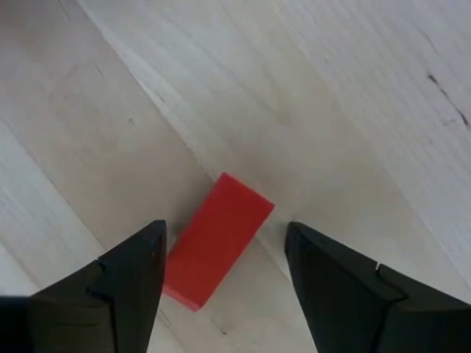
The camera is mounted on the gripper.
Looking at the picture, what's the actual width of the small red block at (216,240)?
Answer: Best guess: 0.020 m.
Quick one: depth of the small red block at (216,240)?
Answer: 0.104 m from the camera.
